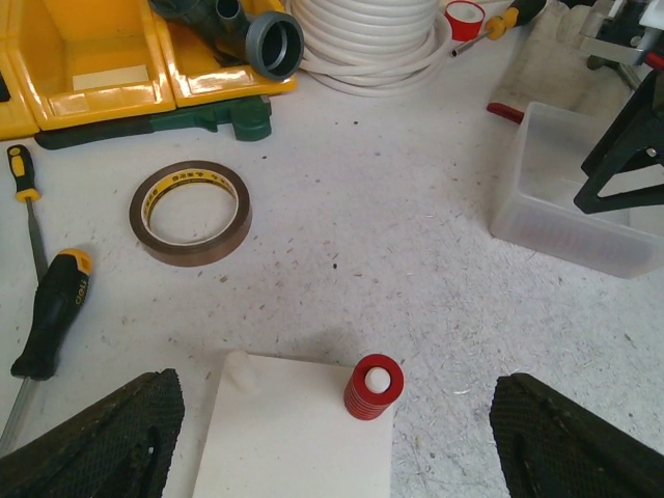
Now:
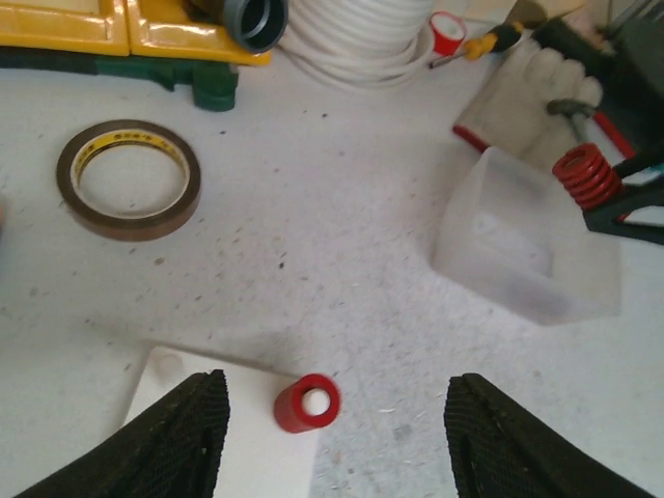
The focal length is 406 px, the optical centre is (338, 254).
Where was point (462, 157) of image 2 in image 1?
[501, 133]
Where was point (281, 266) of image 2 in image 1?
[335, 266]
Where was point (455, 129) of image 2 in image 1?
[489, 107]
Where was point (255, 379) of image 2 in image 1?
[323, 374]
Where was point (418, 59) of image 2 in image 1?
[439, 50]
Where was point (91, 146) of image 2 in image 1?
[155, 191]
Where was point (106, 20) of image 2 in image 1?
[153, 84]
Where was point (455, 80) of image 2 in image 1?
[482, 61]
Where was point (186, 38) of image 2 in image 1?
[220, 83]
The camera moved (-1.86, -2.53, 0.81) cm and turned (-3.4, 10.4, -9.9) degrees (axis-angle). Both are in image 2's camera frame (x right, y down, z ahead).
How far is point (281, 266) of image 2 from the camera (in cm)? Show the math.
Match in image 1: (335, 266)
Lens distortion: small
With the camera's turn undone = (335, 266) rotated by (3.4, -10.4, 9.9) degrees = (261, 235)
Disparity in y = 235 − 266 = -31 px
Pixels from centre = 235 − 254 = -19 px
Depth = (focal length × move down − pixels from centre × move ahead) ÷ disparity = (406 × (-2.53) − (-19) × 0.81) ÷ (-31) = (-1027.18 − (-15.39)) ÷ (-31) = -1011.79 ÷ (-31) = 32.6 cm
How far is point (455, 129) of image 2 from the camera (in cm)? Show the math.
Match in image 1: (489, 107)
Lens distortion: small
With the camera's turn undone = (489, 107) rotated by (3.4, -10.4, 9.9) degrees = (436, 109)
Disparity in y = 109 − 129 = -20 px
Pixels from centre = 109 − 254 = -145 px
Depth = (focal length × move down − pixels from centre × move ahead) ÷ disparity = (406 × (-2.53) − (-145) × 0.81) ÷ (-20) = (-1027.18 − (-117.45)) ÷ (-20) = -909.73 ÷ (-20) = 45.5 cm
